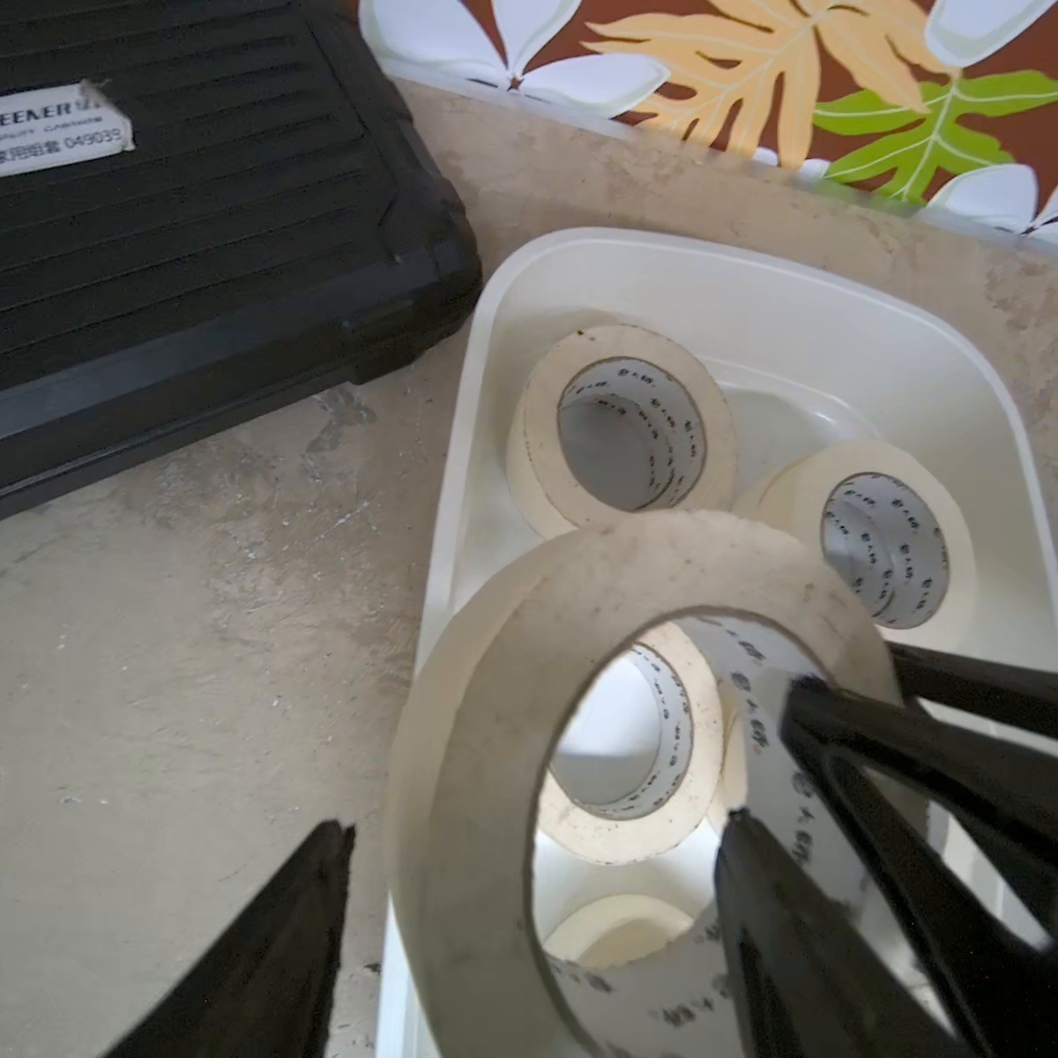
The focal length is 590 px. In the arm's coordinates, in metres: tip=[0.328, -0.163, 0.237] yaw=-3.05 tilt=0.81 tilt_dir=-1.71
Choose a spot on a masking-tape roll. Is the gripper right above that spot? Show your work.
Masking-tape roll: at (614, 368)
Spot straight below the gripper: (543, 852)
Gap right in the image: about 0.076 m
Gap up in the image: about 0.188 m
Image right, in the arm's axes = (cos(yaw), sin(yaw)) = (cos(-3.05), sin(-3.05)) = (-0.996, -0.091)
Image up, in the arm's axes = (-sin(yaw), cos(yaw)) = (0.091, -0.996)
Move = gap right * image right + gap up * image up = 0.076 * (-0.996, -0.091) + 0.188 * (0.091, -0.996) = (-0.059, -0.194) m
Target = tip + move = (0.328, -0.163) + (-0.059, -0.194) = (0.269, -0.357) m
Distance to move = sqrt((-0.059)^2 + (-0.194)^2) = 0.203 m
Lined up (within 0.02 m)? 0.203 >= 0.02, so no
